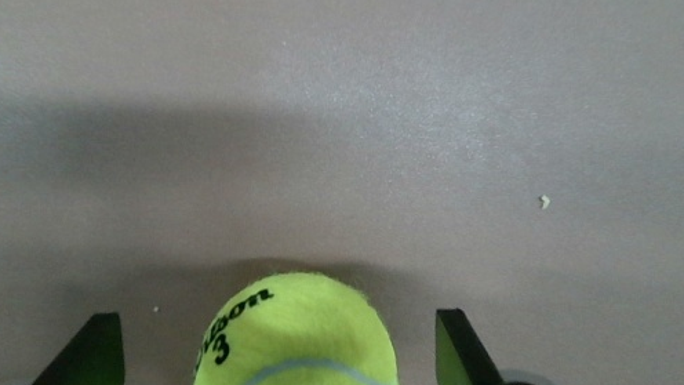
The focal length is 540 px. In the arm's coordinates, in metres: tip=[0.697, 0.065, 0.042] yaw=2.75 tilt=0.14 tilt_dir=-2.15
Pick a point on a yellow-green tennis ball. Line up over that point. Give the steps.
Yellow-green tennis ball: pixel (298, 364)
Going straight down, the gripper lands at: (279, 323)
Error right in the image ≈ 0.005 m
Error up in the image ≈ -0.009 m
Image right, in the arm's axes = (cos(yaw), sin(yaw)) = (cos(2.75), sin(2.75)) = (-0.924, 0.382)
Image up, in the arm's axes = (-sin(yaw), cos(yaw)) = (-0.382, -0.924)
Move = error right × image right + error up × image up = 0.005 × (-0.924, 0.382) + (-0.009) × (-0.382, -0.924) = (-0.001, 0.010) m
New position = tip + move = (0.697, 0.065) + (-0.001, 0.010) = (0.696, 0.075) m
Distance to move = √((-0.001)² + 0.010²) = 0.010 m
Lined up to begin with (within 0.02 m)? 0.010 < 0.02, so yes
